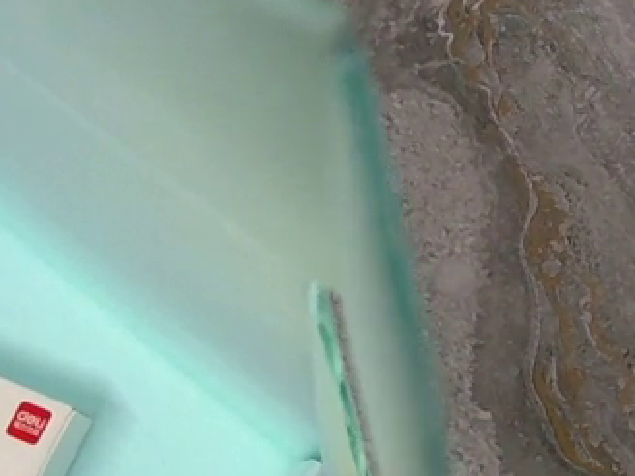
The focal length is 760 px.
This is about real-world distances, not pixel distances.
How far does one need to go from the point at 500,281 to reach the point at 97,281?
0.110 metres

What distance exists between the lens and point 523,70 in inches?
9.62

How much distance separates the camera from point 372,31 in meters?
0.250

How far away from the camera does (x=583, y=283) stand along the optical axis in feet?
0.710

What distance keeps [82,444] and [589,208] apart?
158mm

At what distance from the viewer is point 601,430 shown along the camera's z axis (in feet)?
0.658

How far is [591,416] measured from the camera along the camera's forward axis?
0.202 metres

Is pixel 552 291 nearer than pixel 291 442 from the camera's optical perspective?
No

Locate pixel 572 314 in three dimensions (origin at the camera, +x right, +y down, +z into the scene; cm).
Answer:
(7.3, 2.2, 21.3)

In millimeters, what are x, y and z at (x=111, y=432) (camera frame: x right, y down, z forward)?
(-53, 50, 199)

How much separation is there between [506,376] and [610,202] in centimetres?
6.5

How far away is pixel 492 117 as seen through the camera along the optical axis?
0.780 ft

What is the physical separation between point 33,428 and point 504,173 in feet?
0.488

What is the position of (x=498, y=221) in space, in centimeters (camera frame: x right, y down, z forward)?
(5.4, -0.5, 22.4)

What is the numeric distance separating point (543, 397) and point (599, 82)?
0.107m

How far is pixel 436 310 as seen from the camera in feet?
0.701

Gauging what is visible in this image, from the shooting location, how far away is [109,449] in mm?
198

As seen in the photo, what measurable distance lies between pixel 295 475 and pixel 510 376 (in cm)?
6.4

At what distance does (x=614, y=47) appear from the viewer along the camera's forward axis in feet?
0.814
